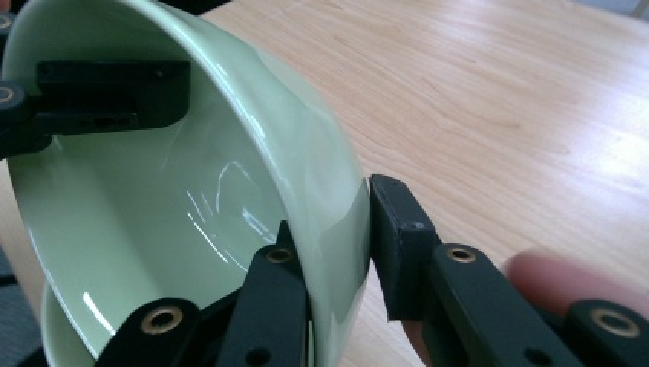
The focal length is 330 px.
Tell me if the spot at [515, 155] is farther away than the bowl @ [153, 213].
Yes.
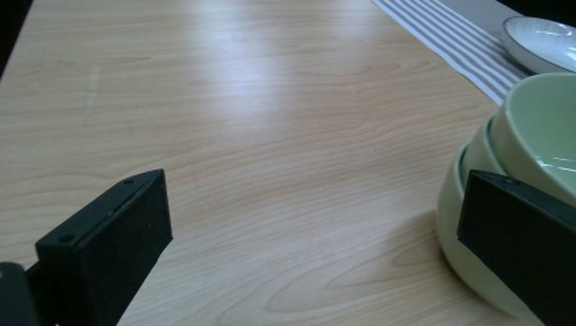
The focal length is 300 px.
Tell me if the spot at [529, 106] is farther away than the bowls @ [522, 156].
Yes.
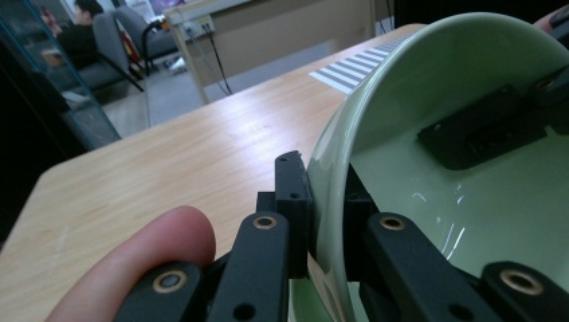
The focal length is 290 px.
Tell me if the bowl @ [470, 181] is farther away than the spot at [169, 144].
No.
